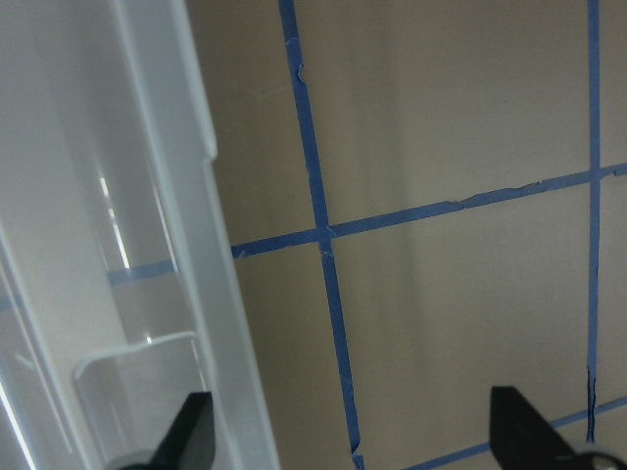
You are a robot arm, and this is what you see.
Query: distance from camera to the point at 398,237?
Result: 35.6 centimetres.
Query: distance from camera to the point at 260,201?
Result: 32.6 centimetres.
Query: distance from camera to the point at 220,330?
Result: 34.3 centimetres.
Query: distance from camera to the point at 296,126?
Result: 31.8 centimetres.
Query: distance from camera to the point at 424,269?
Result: 36.8 centimetres.
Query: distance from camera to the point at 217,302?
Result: 33.7 centimetres.
